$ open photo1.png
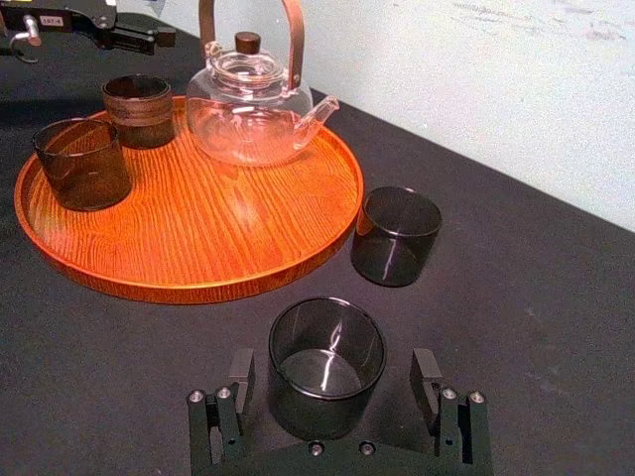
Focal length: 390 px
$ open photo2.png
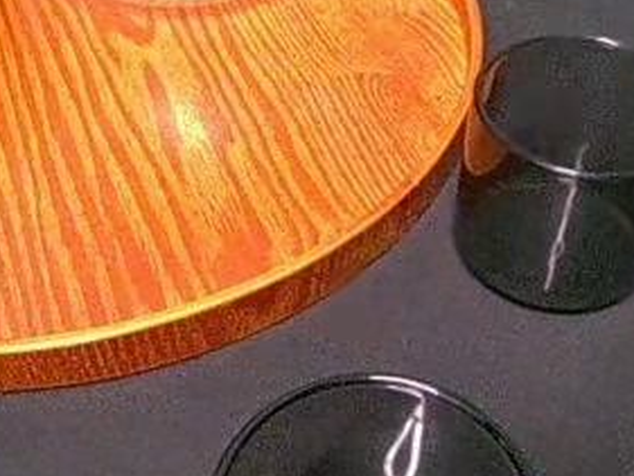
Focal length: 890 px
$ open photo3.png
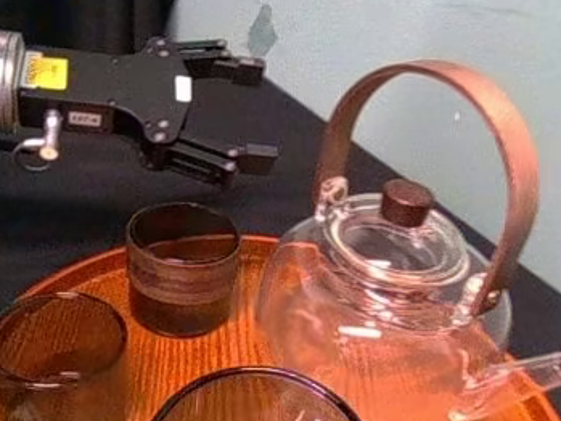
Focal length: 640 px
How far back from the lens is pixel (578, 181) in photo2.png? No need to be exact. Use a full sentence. The photo places pixel (578, 181) in photo2.png at a depth of 24cm.
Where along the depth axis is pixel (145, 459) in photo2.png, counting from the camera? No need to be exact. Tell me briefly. Pixel (145, 459) in photo2.png lies at roughly 24cm from the camera.
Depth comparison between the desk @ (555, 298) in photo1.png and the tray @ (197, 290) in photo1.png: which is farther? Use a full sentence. Of the desk @ (555, 298) in photo1.png and the tray @ (197, 290) in photo1.png, the camera is farther from the desk.
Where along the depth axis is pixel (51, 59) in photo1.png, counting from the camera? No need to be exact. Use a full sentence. In camera coordinates, pixel (51, 59) in photo1.png has a depth of 60cm.
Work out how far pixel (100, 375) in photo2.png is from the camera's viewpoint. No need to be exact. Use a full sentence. The distance between the lens and pixel (100, 375) in photo2.png is 25cm.
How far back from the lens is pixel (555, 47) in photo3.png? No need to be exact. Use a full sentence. Relative to the camera, pixel (555, 47) in photo3.png sits at a depth of 49cm.
